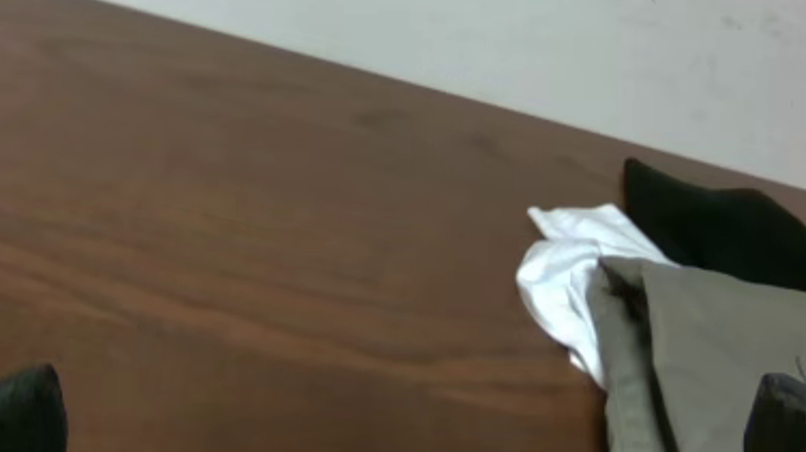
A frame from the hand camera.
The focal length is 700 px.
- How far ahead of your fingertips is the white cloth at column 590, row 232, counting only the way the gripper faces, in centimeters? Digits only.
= 33.8
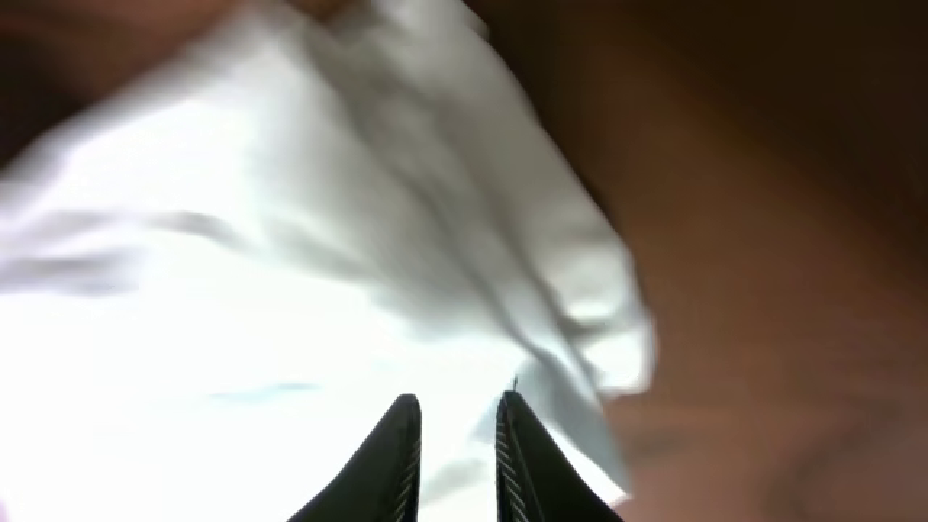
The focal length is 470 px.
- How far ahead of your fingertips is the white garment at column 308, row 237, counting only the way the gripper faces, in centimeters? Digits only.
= 9.8
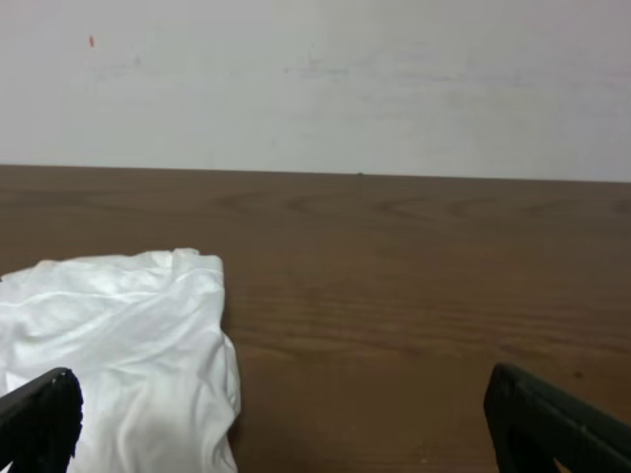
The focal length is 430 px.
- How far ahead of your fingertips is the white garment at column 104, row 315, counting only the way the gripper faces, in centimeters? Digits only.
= 15.8
